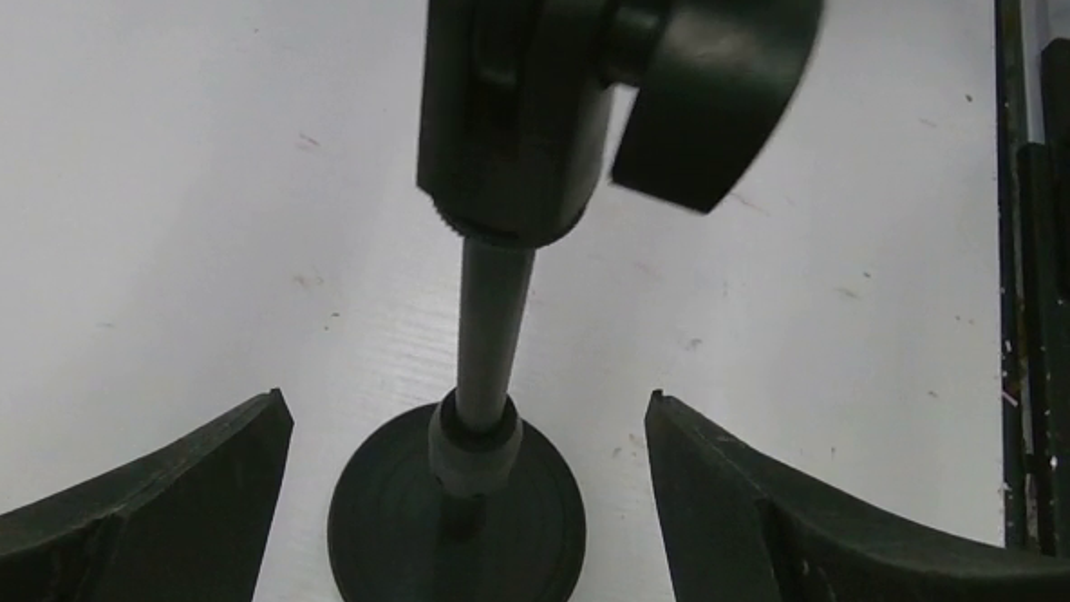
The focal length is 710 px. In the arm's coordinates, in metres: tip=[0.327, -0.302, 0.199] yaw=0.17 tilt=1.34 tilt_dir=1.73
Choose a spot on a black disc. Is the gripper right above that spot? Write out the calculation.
Black disc: at (445, 597)
Spot straight below the gripper: (466, 415)
Gap right in the image ≈ -0.004 m
Gap up in the image ≈ -0.019 m
Image right, in the arm's axes = (cos(yaw), sin(yaw)) = (cos(0.17), sin(0.17)) = (0.986, 0.169)
Image up, in the arm's axes = (-sin(yaw), cos(yaw)) = (-0.169, 0.986)
Move = gap right × image right + gap up × image up = -0.004 × (0.986, 0.169) + (-0.019) × (-0.169, 0.986) = (-0.001, -0.019) m
Target = tip + move = (0.327, -0.302) + (-0.001, -0.019) = (0.326, -0.321) m
Distance to move = √((-0.001)² + (-0.019)²) = 0.019 m
Lined up (within 0.02 m)? 0.019 < 0.02, so yes
